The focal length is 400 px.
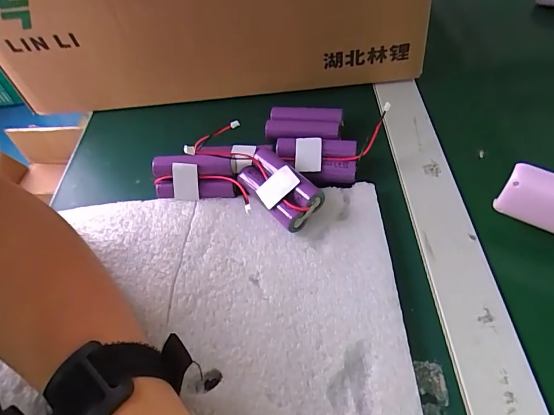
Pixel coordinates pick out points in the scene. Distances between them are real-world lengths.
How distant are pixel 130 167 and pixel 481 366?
342 mm

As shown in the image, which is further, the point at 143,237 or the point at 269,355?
the point at 143,237

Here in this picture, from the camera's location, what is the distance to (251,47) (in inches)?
17.91

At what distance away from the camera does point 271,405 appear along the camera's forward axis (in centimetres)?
22.5

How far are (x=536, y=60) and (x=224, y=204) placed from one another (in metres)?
0.46

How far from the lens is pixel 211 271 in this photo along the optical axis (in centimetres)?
27.8

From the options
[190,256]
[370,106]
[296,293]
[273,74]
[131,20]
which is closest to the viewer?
[296,293]

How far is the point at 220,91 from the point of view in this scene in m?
0.41

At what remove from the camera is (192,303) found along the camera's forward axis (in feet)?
0.87

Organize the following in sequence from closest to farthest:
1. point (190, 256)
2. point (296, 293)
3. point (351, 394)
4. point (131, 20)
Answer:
point (351, 394), point (296, 293), point (190, 256), point (131, 20)

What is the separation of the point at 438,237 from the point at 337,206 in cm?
7.5

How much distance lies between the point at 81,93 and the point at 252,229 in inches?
9.67

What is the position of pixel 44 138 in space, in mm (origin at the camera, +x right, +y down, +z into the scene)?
(-568, -169, 975)

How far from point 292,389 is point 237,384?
32mm

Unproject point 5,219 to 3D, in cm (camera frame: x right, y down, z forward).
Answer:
(-16.5, 0.7, 24.5)

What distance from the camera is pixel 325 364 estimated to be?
9.18 inches

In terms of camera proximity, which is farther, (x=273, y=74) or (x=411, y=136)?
(x=273, y=74)

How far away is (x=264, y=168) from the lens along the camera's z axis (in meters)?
0.31

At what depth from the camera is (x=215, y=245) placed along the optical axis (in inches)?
11.46

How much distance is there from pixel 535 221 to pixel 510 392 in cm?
10.9

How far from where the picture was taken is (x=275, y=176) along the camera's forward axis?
0.963ft

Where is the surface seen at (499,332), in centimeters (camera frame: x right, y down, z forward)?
(13.3, 7.4, 24.2)

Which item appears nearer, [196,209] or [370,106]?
[196,209]
